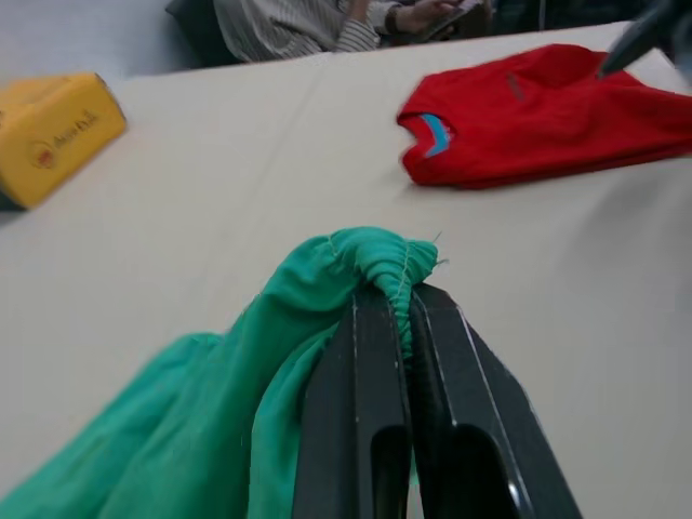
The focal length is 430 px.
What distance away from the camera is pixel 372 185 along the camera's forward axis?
1.325 ft

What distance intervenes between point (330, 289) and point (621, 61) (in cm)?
27.1

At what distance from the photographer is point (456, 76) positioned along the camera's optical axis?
18.92 inches

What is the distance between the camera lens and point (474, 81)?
452 millimetres

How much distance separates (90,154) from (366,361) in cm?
65.1

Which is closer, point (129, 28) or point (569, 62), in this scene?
point (569, 62)

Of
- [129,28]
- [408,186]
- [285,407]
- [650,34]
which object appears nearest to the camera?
[285,407]

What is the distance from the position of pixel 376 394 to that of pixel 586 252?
0.882ft

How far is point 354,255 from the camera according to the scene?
0.097m

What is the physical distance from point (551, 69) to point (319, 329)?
1.446ft

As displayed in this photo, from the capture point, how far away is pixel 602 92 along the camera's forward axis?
36.1 centimetres

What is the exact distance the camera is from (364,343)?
0.069 m

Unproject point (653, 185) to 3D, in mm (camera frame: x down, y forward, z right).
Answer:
(-56, 319, 234)

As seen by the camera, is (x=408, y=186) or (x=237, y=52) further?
(x=237, y=52)

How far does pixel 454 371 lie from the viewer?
65 millimetres

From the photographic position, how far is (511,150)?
0.347 metres

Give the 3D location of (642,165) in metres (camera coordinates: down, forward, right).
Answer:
(-0.076, 0.341, 0.242)

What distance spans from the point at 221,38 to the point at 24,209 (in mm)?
570

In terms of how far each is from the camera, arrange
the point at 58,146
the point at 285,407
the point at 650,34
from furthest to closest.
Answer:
the point at 58,146, the point at 650,34, the point at 285,407

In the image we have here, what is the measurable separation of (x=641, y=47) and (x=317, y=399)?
30.4 centimetres

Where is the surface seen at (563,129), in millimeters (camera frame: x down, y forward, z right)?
(-107, 345, 179)

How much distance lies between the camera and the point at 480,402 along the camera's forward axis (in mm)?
61

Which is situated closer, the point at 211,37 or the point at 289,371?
the point at 289,371
